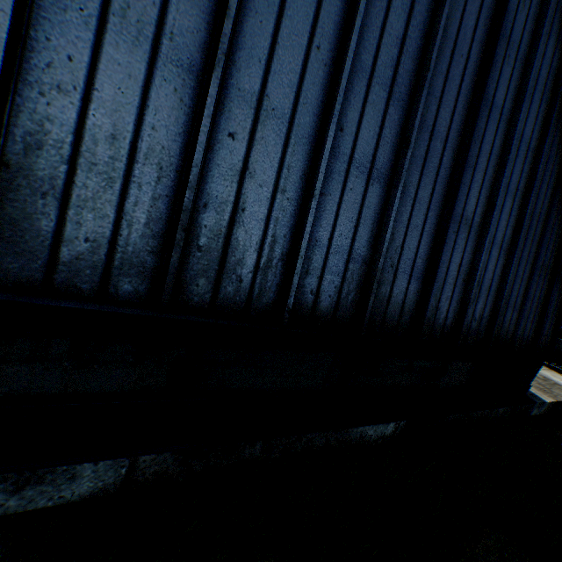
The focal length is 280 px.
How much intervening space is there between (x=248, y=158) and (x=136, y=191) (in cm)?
120

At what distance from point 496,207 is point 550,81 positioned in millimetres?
3390

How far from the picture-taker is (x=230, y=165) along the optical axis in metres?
2.99

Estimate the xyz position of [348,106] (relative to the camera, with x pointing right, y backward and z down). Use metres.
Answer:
(0.87, -3.63, -2.25)

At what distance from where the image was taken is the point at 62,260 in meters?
2.40

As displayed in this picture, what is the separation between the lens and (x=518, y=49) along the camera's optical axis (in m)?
5.39

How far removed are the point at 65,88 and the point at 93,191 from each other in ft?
2.61

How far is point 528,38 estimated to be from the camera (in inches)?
217

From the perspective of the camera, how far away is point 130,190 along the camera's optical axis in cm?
257

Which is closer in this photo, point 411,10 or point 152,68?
point 152,68

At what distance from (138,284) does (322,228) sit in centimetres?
230

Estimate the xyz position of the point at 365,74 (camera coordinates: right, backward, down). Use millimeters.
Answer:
(1111, -3686, -2712)

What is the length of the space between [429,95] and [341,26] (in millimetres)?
1860

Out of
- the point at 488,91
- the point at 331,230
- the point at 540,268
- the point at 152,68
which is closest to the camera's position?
the point at 152,68

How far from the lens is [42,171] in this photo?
2248mm

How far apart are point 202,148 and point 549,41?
8.11m

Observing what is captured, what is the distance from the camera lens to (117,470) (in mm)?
2877

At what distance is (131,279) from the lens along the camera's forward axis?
2.69 metres

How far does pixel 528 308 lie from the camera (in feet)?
24.9

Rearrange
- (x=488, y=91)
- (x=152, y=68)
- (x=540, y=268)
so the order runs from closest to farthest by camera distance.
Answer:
(x=152, y=68), (x=488, y=91), (x=540, y=268)

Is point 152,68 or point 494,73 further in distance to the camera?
point 494,73

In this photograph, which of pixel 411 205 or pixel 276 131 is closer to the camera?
pixel 276 131

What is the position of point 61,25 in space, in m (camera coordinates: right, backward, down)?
(-1.69, -2.17, -1.98)
